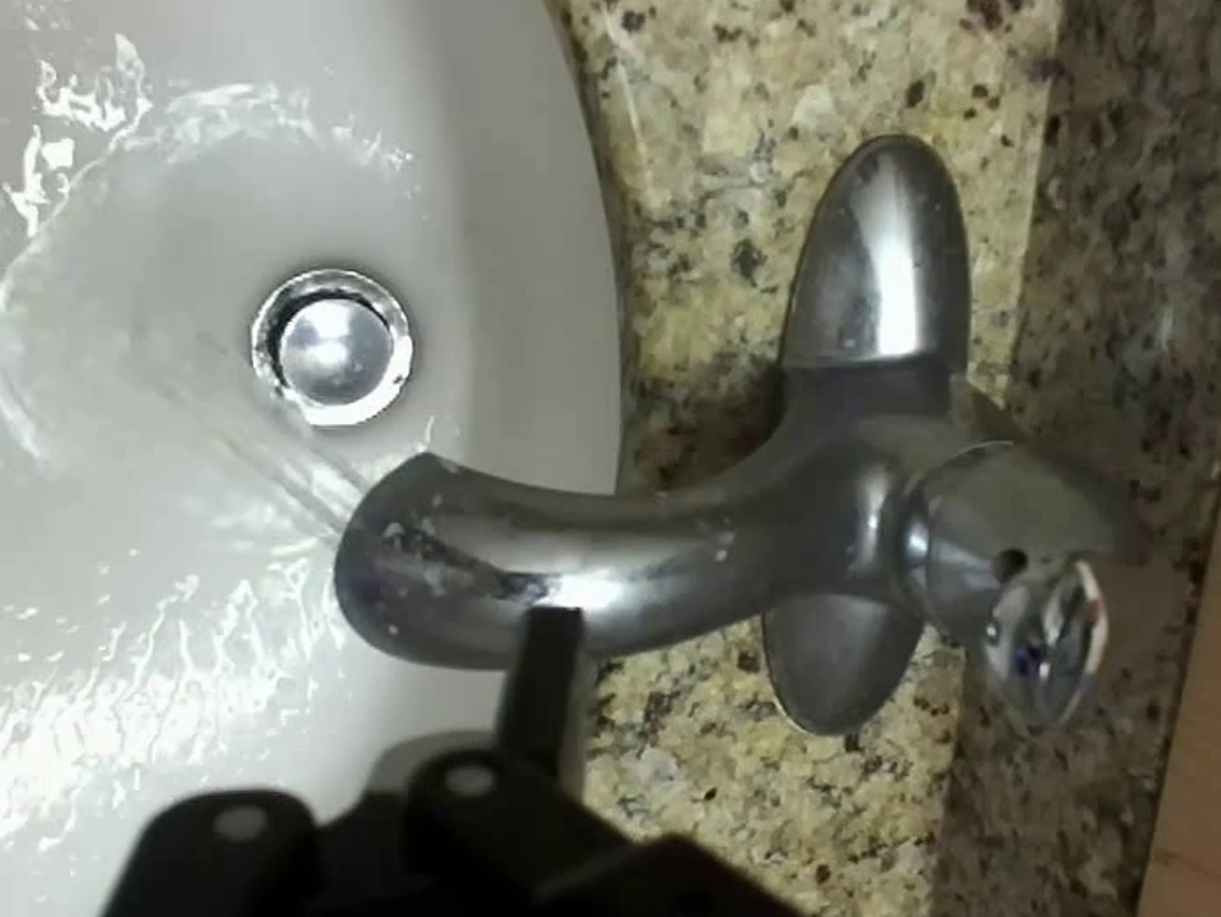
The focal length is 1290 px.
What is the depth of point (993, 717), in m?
0.37
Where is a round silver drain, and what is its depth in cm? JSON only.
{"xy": [331, 338], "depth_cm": 43.0}
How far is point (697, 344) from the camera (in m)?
0.32
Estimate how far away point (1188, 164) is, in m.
0.29
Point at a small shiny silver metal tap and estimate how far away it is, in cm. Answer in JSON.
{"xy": [894, 523], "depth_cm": 27.7}
